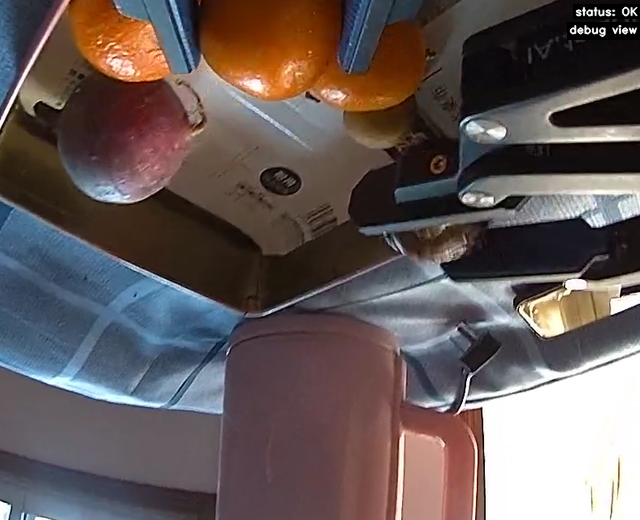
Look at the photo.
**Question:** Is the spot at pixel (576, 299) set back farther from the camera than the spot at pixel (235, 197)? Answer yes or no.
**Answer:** yes

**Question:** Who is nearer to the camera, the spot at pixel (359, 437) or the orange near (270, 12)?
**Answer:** the orange near (270, 12)

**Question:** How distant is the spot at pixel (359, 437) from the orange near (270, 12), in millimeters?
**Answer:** 298 millimetres

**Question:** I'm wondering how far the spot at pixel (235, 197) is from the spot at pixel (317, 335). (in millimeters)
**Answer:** 144 millimetres

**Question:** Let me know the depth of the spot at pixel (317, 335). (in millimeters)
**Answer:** 348 millimetres

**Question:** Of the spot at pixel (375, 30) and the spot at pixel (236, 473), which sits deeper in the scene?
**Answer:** the spot at pixel (236, 473)

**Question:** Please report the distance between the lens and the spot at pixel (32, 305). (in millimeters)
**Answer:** 308 millimetres

